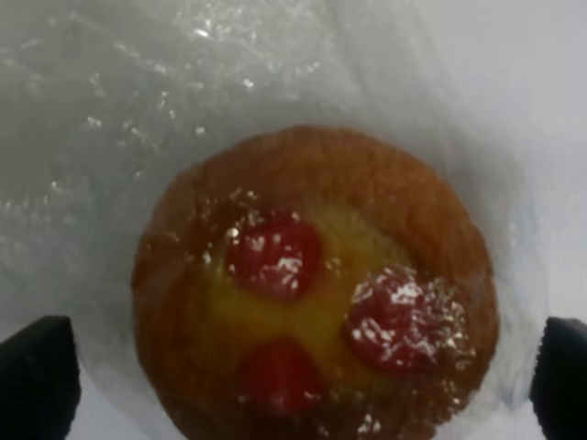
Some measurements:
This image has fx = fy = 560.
Input: What left-right and up-down translation of the end effector aligns it with the wrapped pastry at x=316, y=284, leaving depth alone, in centimetres?
Output: 0.1 to the right, then 2.1 up
